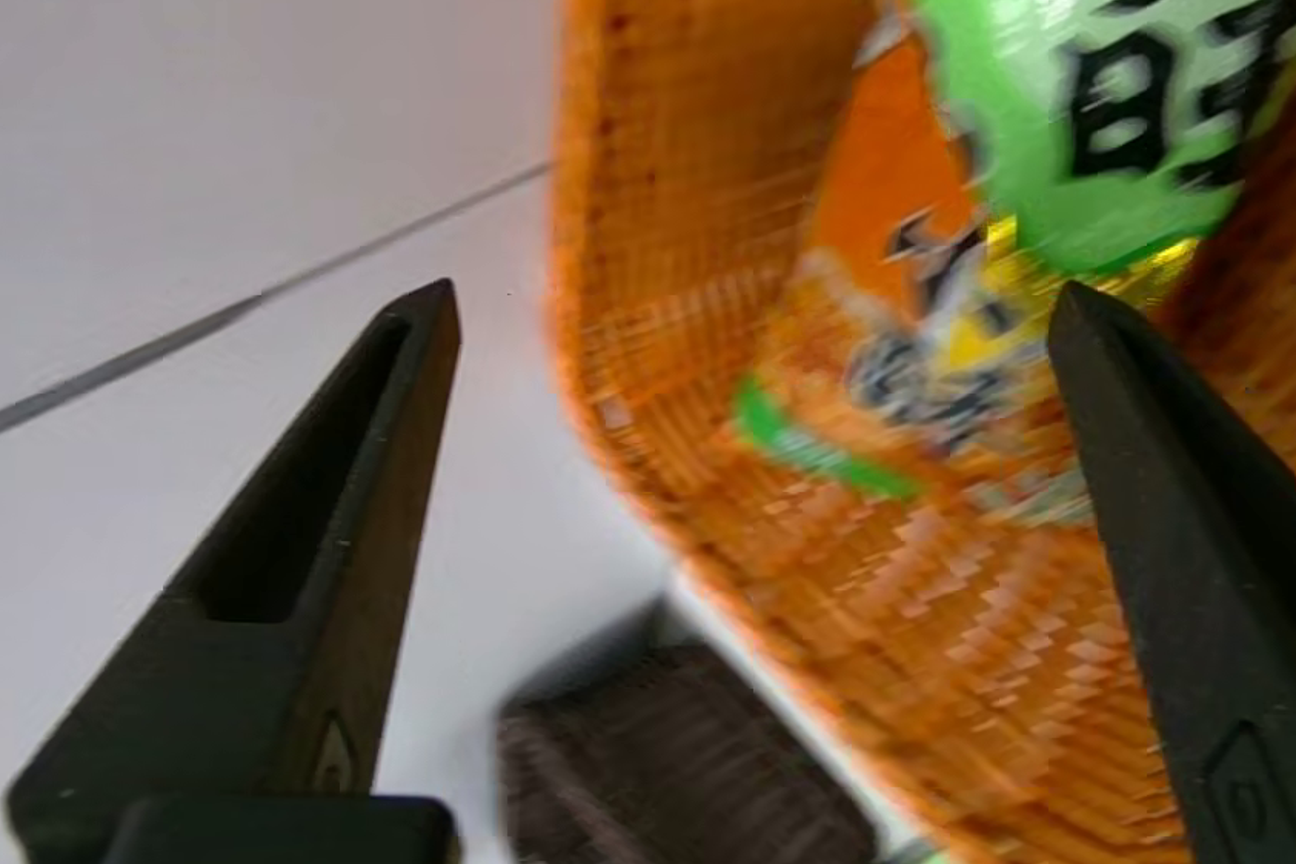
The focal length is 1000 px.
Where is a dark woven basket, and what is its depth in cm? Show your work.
Position in the image: (672, 797)
Edge pixels: (500, 769), (821, 769)
Size in the image = 821 − 500 = 321 px
True size ≈ 14.8 cm
Distance = focal length × true size / size in the image = 1000 × 14.8 / 321 = 46.1 cm
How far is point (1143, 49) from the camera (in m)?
0.117
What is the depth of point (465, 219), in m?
0.212
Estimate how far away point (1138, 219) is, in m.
0.128
